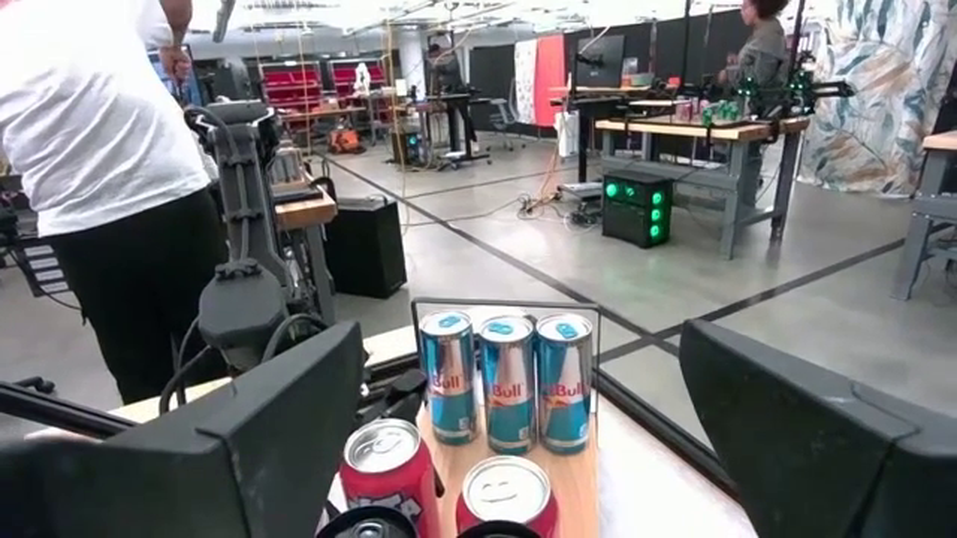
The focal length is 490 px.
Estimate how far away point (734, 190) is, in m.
3.147
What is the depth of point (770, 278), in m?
2.842
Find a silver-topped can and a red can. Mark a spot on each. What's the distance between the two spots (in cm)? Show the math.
Silver-topped can: pixel (443, 328), depth ≈ 47.2 cm
Red can: pixel (386, 471), depth ≈ 34.2 cm
Gap across the image ≈ 9.1 cm
Depth gap = 47.2 − 34.2 = 13.0 cm
Straight-line distance = √(gap across the image² + depth gap²) = √(9.1² + 13.0²) = 15.9 cm
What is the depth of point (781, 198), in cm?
333.7
